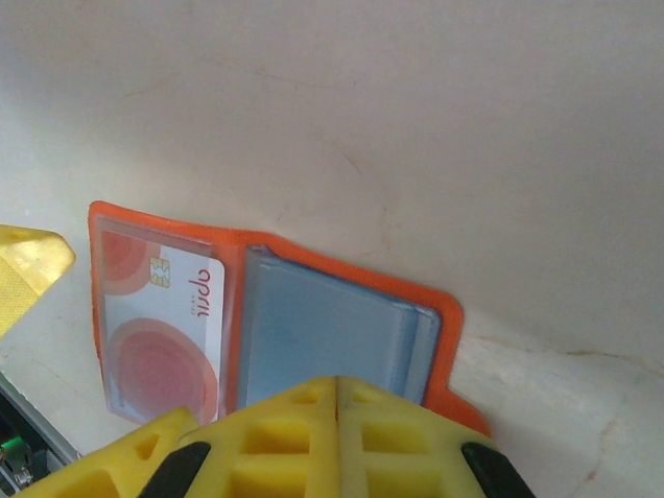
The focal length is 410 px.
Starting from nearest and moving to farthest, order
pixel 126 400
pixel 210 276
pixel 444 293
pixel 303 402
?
pixel 303 402 → pixel 444 293 → pixel 210 276 → pixel 126 400

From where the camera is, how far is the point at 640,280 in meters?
0.09

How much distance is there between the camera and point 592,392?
101 millimetres

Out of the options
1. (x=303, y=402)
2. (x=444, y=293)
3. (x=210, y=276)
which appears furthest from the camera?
(x=210, y=276)

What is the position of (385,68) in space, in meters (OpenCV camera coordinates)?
(0.015, -0.049, 0.111)

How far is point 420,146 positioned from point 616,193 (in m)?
0.05

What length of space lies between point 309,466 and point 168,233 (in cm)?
11.2

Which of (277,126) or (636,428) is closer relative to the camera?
(636,428)

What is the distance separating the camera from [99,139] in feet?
0.62

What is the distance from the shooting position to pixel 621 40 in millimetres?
84

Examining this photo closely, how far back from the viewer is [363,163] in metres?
0.12

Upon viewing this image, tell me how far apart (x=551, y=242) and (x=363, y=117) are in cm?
6.0

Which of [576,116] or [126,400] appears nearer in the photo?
[576,116]

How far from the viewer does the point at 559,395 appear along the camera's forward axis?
0.11 meters

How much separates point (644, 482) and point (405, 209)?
90 mm

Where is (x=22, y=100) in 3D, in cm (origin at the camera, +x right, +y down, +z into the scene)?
(-16.7, -8.0, 21.9)

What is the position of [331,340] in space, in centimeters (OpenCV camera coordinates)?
(0.0, 3.0, 13.2)

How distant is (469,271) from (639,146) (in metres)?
0.05

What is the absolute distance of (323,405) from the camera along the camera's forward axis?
7.6 centimetres

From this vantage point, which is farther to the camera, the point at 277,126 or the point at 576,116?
the point at 277,126

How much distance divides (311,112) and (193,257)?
2.56 inches

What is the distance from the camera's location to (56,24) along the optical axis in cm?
18.7

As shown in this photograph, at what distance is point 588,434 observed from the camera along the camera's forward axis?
104 mm
